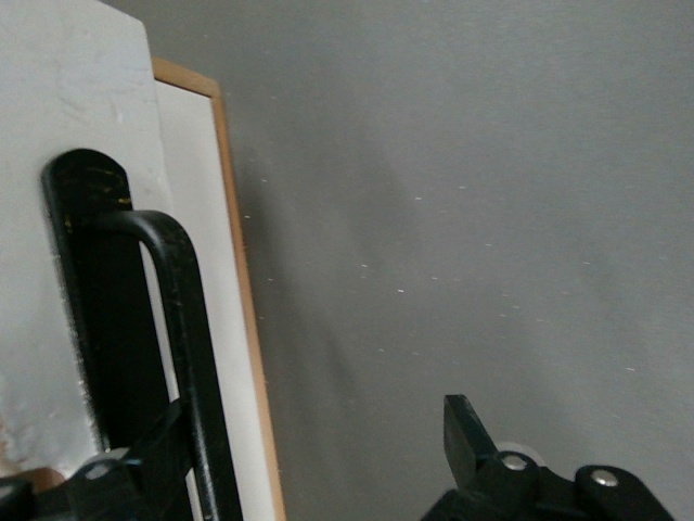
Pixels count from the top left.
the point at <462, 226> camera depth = 25.6 cm
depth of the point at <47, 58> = 13.2 cm
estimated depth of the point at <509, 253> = 25.0 cm
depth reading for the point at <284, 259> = 29.5 cm
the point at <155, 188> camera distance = 16.3 cm
